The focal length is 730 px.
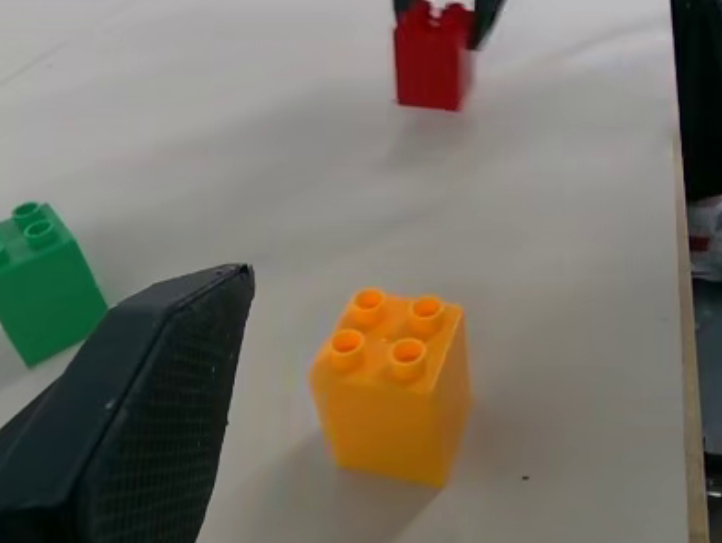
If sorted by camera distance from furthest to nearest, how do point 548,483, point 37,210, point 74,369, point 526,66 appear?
point 526,66 → point 37,210 → point 548,483 → point 74,369

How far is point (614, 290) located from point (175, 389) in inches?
7.88

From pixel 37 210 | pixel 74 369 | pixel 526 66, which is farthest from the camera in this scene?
pixel 526 66

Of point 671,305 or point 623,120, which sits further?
point 623,120

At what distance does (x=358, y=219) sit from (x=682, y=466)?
0.544ft

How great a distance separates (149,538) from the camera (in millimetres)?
71

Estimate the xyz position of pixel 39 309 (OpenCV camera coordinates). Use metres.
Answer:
(-0.108, 0.013, 0.259)

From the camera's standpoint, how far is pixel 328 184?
1.095ft

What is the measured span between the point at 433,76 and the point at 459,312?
7.72 inches

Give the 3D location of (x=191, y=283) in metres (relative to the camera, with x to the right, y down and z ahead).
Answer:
(-0.021, 0.001, 0.093)

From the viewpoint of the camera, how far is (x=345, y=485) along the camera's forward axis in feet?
0.67

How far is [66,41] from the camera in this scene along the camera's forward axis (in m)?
0.56

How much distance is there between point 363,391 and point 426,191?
5.89 inches

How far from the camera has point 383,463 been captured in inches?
7.86

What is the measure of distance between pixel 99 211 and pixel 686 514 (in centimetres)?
28.1

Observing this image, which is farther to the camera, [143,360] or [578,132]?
[578,132]

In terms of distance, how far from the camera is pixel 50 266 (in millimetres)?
254

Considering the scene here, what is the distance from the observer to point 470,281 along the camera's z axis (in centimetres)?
26.3

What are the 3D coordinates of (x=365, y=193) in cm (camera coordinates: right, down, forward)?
(0.3, -3.5, 32.1)

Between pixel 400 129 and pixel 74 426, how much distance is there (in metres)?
0.31

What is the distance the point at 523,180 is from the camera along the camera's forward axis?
12.14 inches

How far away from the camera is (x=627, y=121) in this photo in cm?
33.3

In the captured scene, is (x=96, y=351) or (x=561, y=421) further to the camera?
(x=561, y=421)
